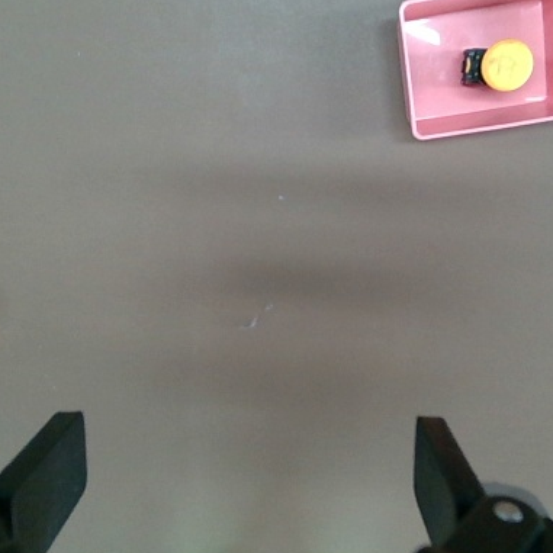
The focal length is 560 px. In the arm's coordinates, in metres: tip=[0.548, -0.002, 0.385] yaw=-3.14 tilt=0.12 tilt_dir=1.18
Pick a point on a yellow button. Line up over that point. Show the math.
Yellow button: at (510, 60)
Where the gripper would land: (295, 198)
Error right in the picture ≈ 0.168 m
Error up in the picture ≈ 0.123 m
Picture right, in the arm's axes = (cos(yaw), sin(yaw)) = (cos(-3.14), sin(-3.14)) = (-1.000, -0.002)
Picture up, in the arm's axes = (-sin(yaw), cos(yaw)) = (0.002, -1.000)
Move = error right × picture right + error up × picture up = 0.168 × (-1.000, -0.002) + 0.123 × (0.002, -1.000) = (-0.168, -0.123) m
New position = tip + move = (0.548, -0.002) + (-0.168, -0.123) = (0.380, -0.125) m
Distance to move = √((-0.168)² + (-0.123)²) = 0.208 m
Already lined up (within 0.02 m)? 0.208 ≥ 0.02, so no
